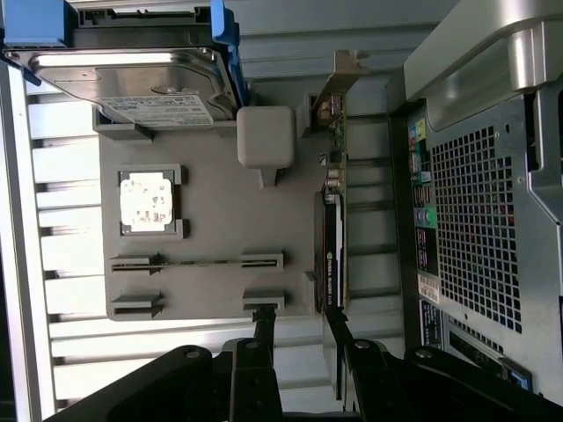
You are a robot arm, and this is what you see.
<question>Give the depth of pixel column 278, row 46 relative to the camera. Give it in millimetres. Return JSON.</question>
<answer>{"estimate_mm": 314}</answer>
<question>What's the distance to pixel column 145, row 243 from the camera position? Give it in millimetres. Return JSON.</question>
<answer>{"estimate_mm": 306}</answer>
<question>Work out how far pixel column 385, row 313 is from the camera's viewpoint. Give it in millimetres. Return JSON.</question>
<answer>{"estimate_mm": 318}</answer>
